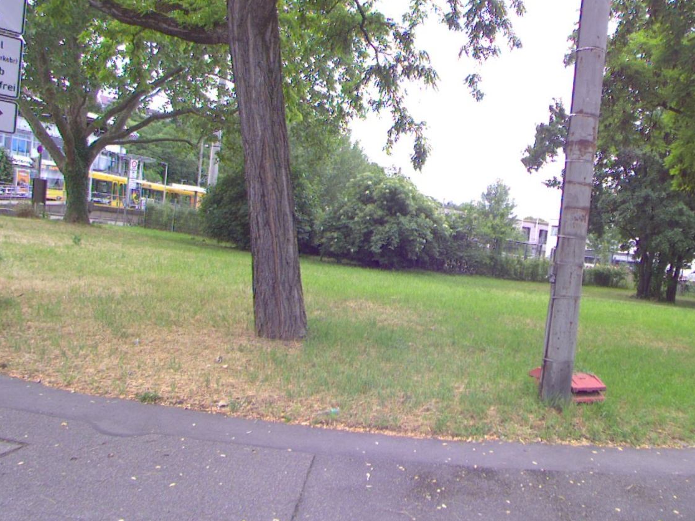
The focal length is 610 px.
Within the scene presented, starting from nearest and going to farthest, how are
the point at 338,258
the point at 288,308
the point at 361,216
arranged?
the point at 288,308 < the point at 361,216 < the point at 338,258

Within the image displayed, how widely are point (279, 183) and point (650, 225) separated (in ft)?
66.3

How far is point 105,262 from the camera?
13.9m

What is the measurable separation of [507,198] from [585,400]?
65968 millimetres

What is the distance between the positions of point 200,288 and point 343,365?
517 centimetres

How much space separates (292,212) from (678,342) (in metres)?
8.31

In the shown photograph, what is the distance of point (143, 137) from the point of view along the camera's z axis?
26977 mm

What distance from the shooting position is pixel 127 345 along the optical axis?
6580 mm

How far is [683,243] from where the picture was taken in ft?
75.3

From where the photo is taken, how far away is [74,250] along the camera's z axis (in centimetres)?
1573

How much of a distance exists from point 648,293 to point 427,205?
39.9 feet

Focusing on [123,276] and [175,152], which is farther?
[175,152]

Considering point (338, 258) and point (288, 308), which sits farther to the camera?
point (338, 258)

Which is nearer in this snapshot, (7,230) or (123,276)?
(123,276)

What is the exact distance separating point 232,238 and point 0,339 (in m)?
22.2

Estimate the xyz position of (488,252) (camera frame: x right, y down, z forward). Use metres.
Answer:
(6.93, -0.40, 29.61)

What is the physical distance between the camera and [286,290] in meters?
7.21

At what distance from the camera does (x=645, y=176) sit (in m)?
26.0

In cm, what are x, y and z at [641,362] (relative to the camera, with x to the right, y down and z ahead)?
(391, 131, 773)

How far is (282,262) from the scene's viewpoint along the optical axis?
7186mm

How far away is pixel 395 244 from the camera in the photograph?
2344cm

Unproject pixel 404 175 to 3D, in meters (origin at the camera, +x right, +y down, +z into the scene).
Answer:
(2.28, -3.25, 24.23)

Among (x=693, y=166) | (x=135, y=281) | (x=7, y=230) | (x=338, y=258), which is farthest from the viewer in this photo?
(x=338, y=258)
